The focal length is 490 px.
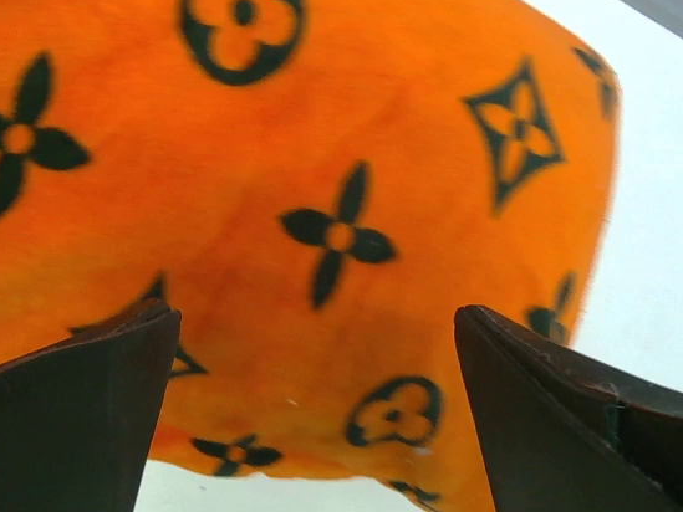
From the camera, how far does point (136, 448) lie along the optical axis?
0.116 metres

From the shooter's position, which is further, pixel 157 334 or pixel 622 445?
pixel 157 334

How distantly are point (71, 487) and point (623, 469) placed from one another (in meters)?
0.091

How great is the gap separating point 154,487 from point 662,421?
0.389 metres

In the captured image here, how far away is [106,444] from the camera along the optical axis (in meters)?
0.100

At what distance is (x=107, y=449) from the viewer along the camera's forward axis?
0.330ft

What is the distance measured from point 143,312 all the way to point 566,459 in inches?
4.04

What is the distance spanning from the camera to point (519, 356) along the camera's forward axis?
105mm

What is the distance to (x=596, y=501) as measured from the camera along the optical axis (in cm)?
7.9

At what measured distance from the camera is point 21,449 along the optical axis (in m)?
0.071

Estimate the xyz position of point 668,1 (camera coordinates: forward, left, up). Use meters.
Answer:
(0.551, -0.362, 0.282)

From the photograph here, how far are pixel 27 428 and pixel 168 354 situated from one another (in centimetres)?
7.0

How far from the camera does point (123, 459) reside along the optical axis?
0.359ft

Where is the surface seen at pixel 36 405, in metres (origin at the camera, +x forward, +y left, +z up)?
(0.076, 0.049, -0.024)

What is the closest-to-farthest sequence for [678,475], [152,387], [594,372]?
[678,475] < [594,372] < [152,387]

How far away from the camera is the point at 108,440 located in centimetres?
10.1

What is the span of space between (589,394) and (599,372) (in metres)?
0.014

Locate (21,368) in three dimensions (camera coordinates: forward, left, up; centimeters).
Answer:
(8.8, 5.9, -2.1)

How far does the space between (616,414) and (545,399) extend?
0.022m

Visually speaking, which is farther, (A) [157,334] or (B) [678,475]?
(A) [157,334]

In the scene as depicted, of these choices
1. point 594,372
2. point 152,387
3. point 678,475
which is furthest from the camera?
point 152,387

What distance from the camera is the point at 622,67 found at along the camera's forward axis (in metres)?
0.530

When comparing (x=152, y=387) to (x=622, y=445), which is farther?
(x=152, y=387)
